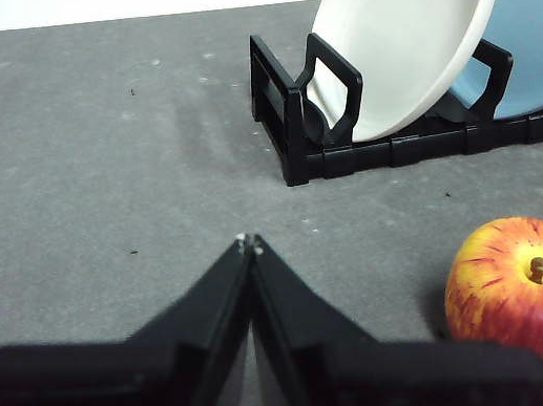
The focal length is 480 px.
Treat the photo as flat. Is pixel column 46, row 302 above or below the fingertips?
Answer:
Pixel column 46, row 302 appears below the fingertips in the photo.
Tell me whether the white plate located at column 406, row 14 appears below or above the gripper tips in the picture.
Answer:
The white plate located at column 406, row 14 appears above the gripper tips in the picture.
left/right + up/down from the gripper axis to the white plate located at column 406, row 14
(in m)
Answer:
The in-plane displacement from the gripper axis to the white plate located at column 406, row 14 amounts to 0.124 meters right and 0.044 meters up.
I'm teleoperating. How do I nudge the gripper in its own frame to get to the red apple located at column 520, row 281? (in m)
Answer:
The fingertips will meet the red apple located at column 520, row 281 after a gripper-frame move of 0.108 meters right, 0.043 meters down and 0.046 meters forward.
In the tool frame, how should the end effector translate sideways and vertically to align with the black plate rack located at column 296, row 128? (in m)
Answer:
The sideways and vertical offset from the gripper's axis to the black plate rack located at column 296, row 128 is 0.034 meters right and 0.029 meters down.
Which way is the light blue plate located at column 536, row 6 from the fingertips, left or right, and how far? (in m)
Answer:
For the light blue plate located at column 536, row 6: 0.238 meters right.
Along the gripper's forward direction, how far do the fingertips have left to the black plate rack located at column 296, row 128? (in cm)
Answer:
About 20.8 centimeters along the axis.
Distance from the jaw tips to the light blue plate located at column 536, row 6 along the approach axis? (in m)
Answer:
0.300 meters or so.
